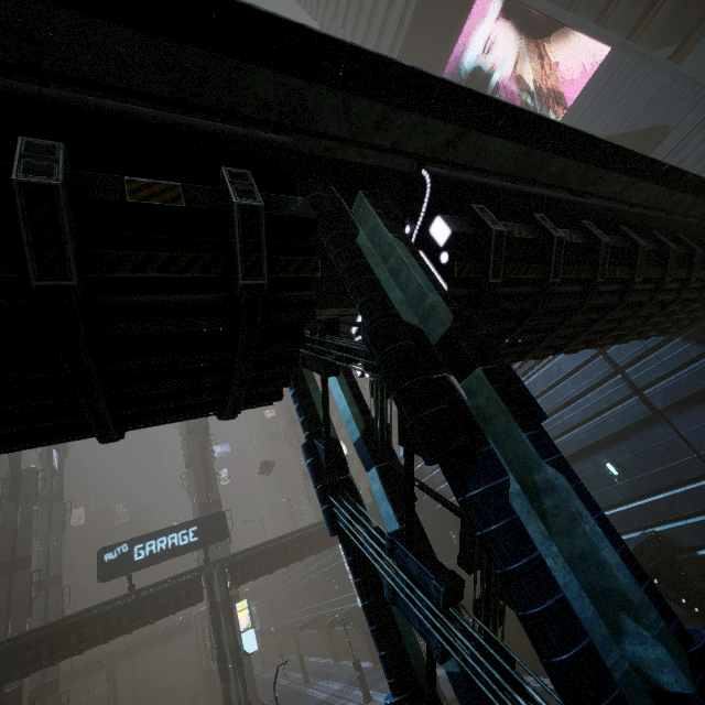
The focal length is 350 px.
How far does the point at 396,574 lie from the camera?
352 cm

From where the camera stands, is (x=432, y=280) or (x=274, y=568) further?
(x=274, y=568)

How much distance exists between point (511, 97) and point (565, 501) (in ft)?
179

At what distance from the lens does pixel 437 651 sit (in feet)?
10.0

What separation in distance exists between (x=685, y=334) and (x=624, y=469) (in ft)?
18.5

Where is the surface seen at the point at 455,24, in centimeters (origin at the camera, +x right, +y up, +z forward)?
(906, 2883, 3102)

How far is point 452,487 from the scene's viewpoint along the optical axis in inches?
107

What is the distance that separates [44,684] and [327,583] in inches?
1089

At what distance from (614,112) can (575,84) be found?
26.3m

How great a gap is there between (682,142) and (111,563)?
41718 millimetres

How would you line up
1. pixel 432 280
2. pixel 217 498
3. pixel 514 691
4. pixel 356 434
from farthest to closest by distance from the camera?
1. pixel 217 498
2. pixel 356 434
3. pixel 432 280
4. pixel 514 691

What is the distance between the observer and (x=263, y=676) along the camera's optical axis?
52.9 m

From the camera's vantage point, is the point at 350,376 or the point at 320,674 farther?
the point at 320,674

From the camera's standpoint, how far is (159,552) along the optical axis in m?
23.4

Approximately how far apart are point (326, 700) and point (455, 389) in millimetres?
39379

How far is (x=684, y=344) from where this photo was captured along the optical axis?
1171 cm

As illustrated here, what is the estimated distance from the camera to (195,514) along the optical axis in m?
45.4

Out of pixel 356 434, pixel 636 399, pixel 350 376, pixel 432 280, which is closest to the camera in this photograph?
pixel 432 280

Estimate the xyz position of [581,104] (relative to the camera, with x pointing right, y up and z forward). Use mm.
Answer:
(15228, 16549, 23484)

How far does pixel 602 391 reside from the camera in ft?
46.0

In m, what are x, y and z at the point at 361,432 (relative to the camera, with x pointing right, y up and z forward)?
(0.15, -1.26, 5.54)

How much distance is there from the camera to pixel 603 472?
14500mm
